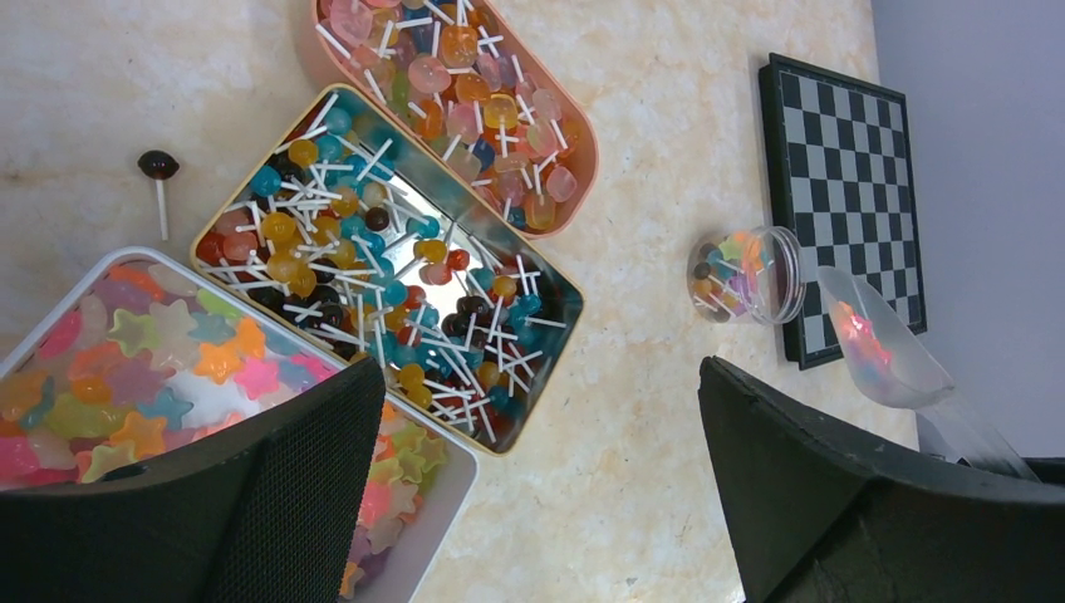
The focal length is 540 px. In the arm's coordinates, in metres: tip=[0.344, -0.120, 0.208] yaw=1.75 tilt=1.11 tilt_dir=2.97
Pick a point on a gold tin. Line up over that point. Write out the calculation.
Gold tin: pixel (433, 189)
Going straight down, the gripper lands at: (348, 370)
Offset right in the picture ≈ 0.036 m
Offset up in the picture ≈ 0.104 m
Picture right, in the arm's axes = (cos(yaw), sin(yaw)) = (cos(1.75), sin(1.75)) = (-0.178, 0.984)
Picture up, in the arm's axes = (-sin(yaw), cos(yaw)) = (-0.984, -0.178)
Move = offset right · picture right + offset up · picture up = 0.036 · (-0.178, 0.984) + 0.104 · (-0.984, -0.178) = (-0.109, 0.017) m
Target = tip + move = (0.344, -0.120) + (-0.109, 0.017) = (0.235, -0.103) m
Length of the move = √((-0.109)² + 0.017²) = 0.110 m
Lined up already (within 0.02 m)? 0.110 ≥ 0.02, so no
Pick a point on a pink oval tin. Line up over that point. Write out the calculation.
Pink oval tin: pixel (580, 189)
Going straight down, the gripper lands at: (348, 370)
Offset right in the picture ≈ 0.134 m
Offset up in the picture ≈ 0.120 m
Picture right, in the arm's axes = (cos(yaw), sin(yaw)) = (cos(1.75), sin(1.75)) = (-0.178, 0.984)
Picture up, in the arm's axes = (-sin(yaw), cos(yaw)) = (-0.984, -0.178)
Move = offset right · picture right + offset up · picture up = 0.134 · (-0.178, 0.984) + 0.120 · (-0.984, -0.178) = (-0.142, 0.110) m
Target = tip + move = (0.344, -0.120) + (-0.142, 0.110) = (0.202, -0.010) m
Length of the move = √((-0.142)² + 0.110²) = 0.180 m
Lined up already (within 0.02 m)? 0.180 ≥ 0.02, so no
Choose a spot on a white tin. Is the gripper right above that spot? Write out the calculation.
White tin: pixel (423, 534)
Going straight down, the gripper lands at: (348, 370)
Offset right in the picture ≈ 0.033 m
Offset up in the picture ≈ -0.085 m
Picture right, in the arm's axes = (cos(yaw), sin(yaw)) = (cos(1.75), sin(1.75)) = (-0.178, 0.984)
Picture up, in the arm's axes = (-sin(yaw), cos(yaw)) = (-0.984, -0.178)
Move = offset right · picture right + offset up · picture up = 0.033 · (-0.178, 0.984) + (-0.085) · (-0.984, -0.178) = (0.078, 0.048) m
Target = tip + move = (0.344, -0.120) + (0.078, 0.048) = (0.422, -0.072) m
Length of the move = √(0.078² + 0.048²) = 0.092 m
Lined up (within 0.02 m)? 0.092 ≥ 0.02, so no
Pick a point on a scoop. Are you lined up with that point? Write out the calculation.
Scoop: pixel (879, 339)
Going straight down, the gripper lands at: (348, 370)
Offset right in the picture ≈ 0.343 m
Offset up in the picture ≈ 0.023 m
Picture right, in the arm's axes = (cos(yaw), sin(yaw)) = (cos(1.75), sin(1.75)) = (-0.178, 0.984)
Picture up, in the arm's axes = (-sin(yaw), cos(yaw)) = (-0.984, -0.178)
Move = offset right · picture right + offset up · picture up = 0.343 · (-0.178, 0.984) + 0.023 · (-0.984, -0.178) = (-0.084, 0.333) m
Target = tip + move = (0.344, -0.120) + (-0.084, 0.333) = (0.260, 0.213) m
Length of the move = √((-0.084)² + 0.333²) = 0.343 m
Lined up (within 0.02 m)? 0.343 ≥ 0.02, so no
